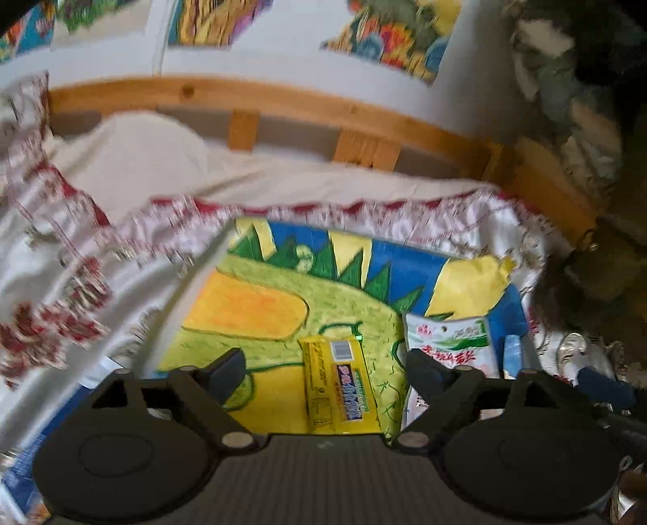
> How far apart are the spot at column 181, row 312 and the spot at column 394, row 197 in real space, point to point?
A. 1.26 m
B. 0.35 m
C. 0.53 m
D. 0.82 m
B
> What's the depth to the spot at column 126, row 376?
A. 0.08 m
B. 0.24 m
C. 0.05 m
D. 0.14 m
A
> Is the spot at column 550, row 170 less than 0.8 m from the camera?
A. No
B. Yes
B
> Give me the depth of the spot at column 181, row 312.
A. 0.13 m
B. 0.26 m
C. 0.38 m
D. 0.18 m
B
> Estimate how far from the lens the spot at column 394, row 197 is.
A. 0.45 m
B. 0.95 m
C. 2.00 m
A
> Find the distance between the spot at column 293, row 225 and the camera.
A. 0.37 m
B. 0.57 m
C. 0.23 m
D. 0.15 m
A
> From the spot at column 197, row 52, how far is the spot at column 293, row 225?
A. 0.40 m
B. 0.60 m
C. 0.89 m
A
